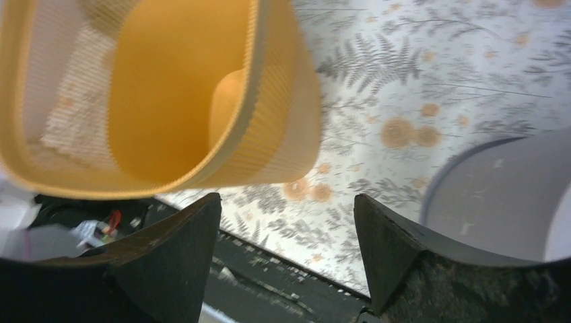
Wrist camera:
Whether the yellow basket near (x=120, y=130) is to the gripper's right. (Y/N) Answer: N
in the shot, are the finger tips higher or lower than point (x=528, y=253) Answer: higher
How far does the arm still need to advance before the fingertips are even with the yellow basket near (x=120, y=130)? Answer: around 17.0 cm
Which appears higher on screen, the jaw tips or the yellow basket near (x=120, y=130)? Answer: the yellow basket near (x=120, y=130)
